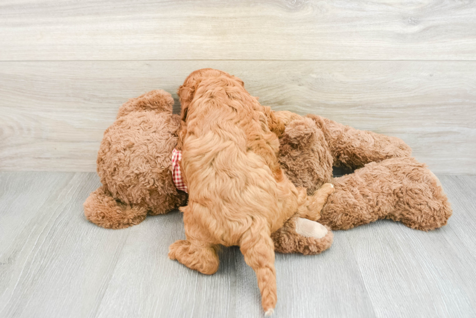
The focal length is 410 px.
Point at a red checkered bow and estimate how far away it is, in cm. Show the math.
Position in the image: (178, 170)
Edge pixels: (174, 148), (181, 190)
Size in pixels = √((181 - 174)² + (190 - 148)²) = 43 px
Actual size ≈ 5.7 cm
Distance = focal length · actual size / size in pixels = 410 · 5.7 / 43 = 54.3 cm
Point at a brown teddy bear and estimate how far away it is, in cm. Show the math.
Position in the image: (299, 160)
Edge pixels: (98, 160), (442, 189)
Size in pixels = √((442 - 98)² + (189 - 160)²) = 345 px
Actual size ≈ 47.2 cm
Distance = focal length · actual size / size in pixels = 410 · 47.2 / 345 = 56.1 cm
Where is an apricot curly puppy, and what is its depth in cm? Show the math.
Position in the image: (232, 179)
Edge pixels: (213, 70), (267, 313)
Size in pixels = √((267 - 213)² + (313 - 70)²) = 249 px
Actual size ≈ 28.1 cm
Distance = focal length · actual size / size in pixels = 410 · 28.1 / 249 = 46.3 cm
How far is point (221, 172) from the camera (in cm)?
44.7
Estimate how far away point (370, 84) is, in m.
0.606
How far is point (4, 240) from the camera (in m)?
0.556
